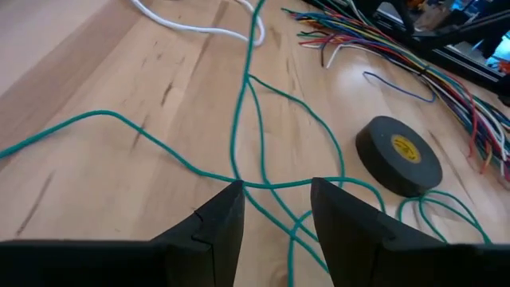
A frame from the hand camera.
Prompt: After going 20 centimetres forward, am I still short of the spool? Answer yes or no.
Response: no

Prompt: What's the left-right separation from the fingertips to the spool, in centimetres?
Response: 10.6 centimetres right

